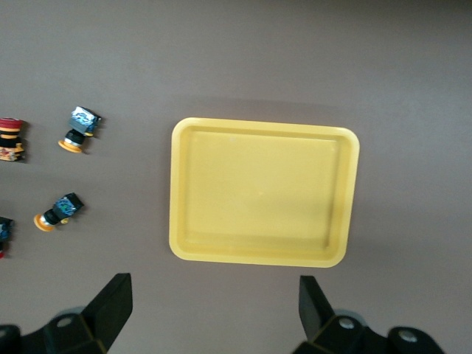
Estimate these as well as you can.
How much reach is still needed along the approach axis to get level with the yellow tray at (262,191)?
38.0 cm
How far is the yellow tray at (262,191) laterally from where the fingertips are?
right 6.2 cm
